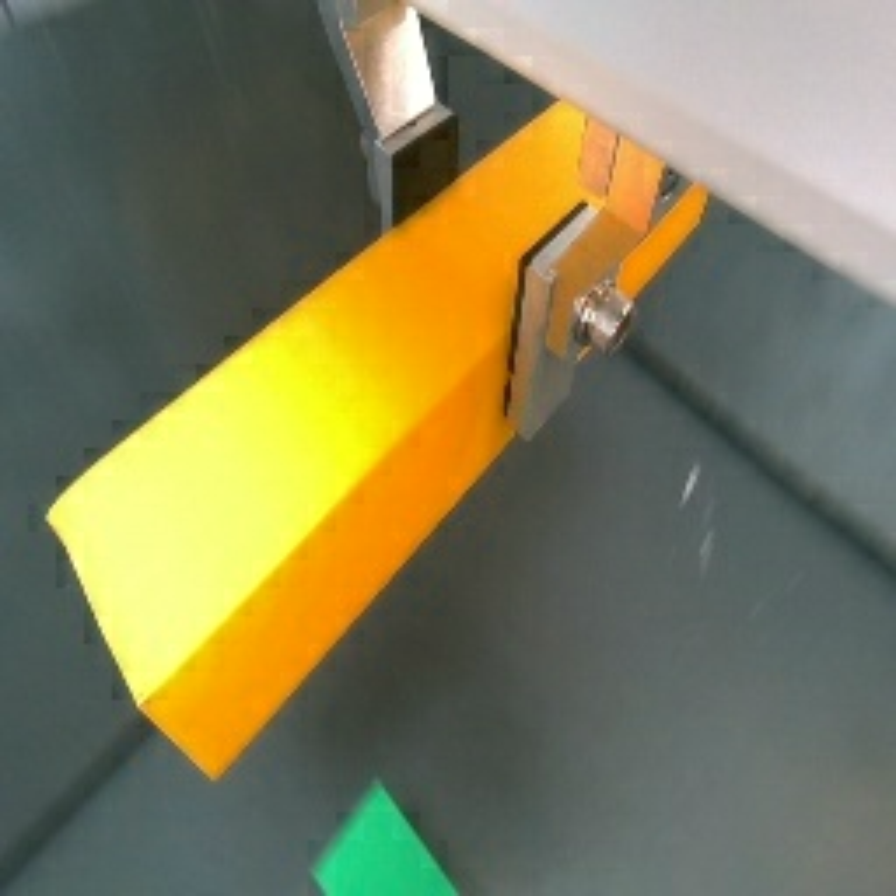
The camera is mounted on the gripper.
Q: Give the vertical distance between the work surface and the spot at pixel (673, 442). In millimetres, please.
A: approximately 0 millimeters
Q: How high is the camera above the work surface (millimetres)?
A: approximately 253 millimeters
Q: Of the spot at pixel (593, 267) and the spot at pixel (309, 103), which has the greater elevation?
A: the spot at pixel (593, 267)
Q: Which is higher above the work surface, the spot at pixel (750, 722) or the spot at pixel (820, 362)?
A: the spot at pixel (820, 362)
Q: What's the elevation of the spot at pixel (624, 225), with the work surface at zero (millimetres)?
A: approximately 182 millimeters
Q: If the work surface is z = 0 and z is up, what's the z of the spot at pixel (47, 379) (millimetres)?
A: approximately 91 millimeters
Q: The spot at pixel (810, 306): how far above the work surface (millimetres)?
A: approximately 53 millimeters
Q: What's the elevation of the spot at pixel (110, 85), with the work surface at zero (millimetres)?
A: approximately 141 millimeters
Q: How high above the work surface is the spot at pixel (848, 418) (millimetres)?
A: approximately 31 millimeters
